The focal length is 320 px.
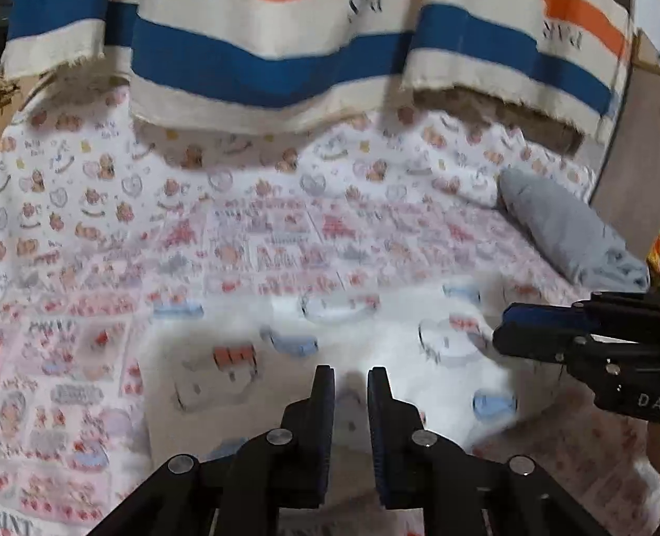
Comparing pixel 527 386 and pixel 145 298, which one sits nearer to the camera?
pixel 527 386

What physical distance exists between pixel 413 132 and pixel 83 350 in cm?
46.2

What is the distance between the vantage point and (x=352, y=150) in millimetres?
426

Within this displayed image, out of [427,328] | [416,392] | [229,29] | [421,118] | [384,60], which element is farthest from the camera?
[421,118]

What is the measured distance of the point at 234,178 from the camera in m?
0.40

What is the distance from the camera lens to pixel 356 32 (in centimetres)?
31.7

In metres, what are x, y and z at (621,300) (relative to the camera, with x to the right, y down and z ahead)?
(0.181, 0.016, 0.138)

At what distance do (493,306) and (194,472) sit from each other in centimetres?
20.0

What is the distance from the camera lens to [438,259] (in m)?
0.34

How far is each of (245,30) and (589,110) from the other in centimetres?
56.5

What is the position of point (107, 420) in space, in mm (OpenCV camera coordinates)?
(-134, 86, 141)

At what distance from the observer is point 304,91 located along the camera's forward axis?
0.30 m

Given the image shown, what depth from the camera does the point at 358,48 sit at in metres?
0.34

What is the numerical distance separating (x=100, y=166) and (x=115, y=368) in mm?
312

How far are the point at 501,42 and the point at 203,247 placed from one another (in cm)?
44.6

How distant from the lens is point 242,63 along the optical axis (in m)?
0.26

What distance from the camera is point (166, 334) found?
5.73 inches

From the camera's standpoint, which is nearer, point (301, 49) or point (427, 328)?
point (427, 328)

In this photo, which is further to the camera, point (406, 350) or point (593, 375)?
point (406, 350)

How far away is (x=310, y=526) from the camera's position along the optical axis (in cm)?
11.2

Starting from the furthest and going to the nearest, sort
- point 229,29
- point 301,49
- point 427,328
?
1. point 301,49
2. point 229,29
3. point 427,328

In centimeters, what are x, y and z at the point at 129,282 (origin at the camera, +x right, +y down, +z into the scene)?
(-18.0, 0.9, 24.8)

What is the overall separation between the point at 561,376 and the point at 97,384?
0.29 m
